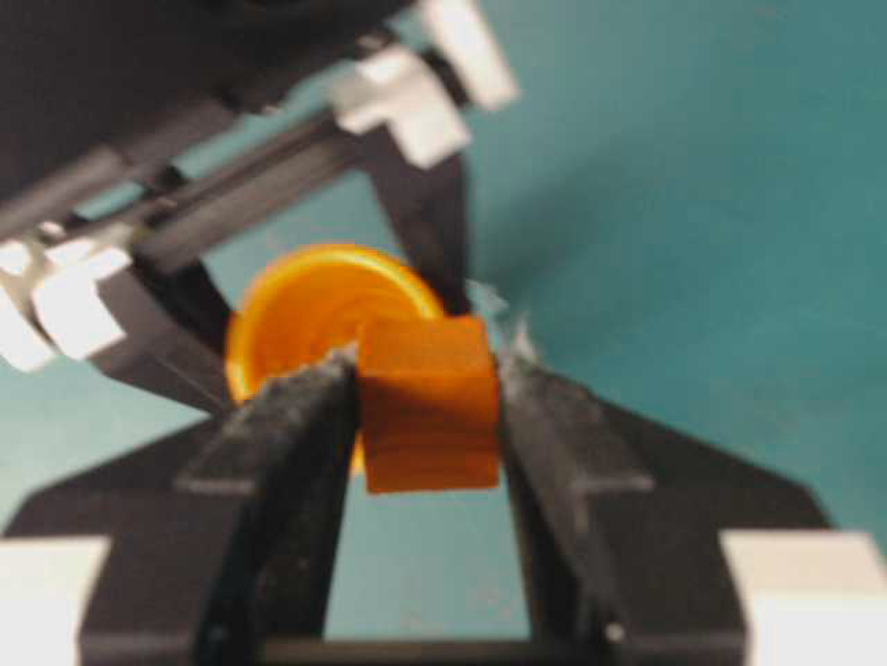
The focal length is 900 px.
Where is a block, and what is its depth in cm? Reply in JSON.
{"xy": [426, 404], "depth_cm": 14.1}
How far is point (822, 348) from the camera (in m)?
0.33
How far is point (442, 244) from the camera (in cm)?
22.7
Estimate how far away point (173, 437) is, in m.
0.11
